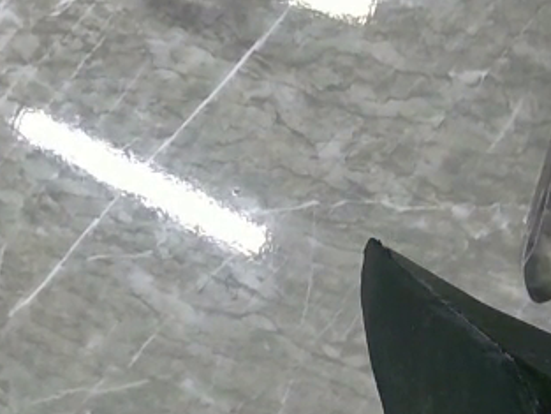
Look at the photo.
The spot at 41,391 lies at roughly 45.1 centimeters from the camera.
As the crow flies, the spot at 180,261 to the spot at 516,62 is 20.9 centimeters.
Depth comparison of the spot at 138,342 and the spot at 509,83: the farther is the spot at 138,342.
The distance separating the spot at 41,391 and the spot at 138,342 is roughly 8.6 centimeters.
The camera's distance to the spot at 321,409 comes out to 39.4 centimeters.
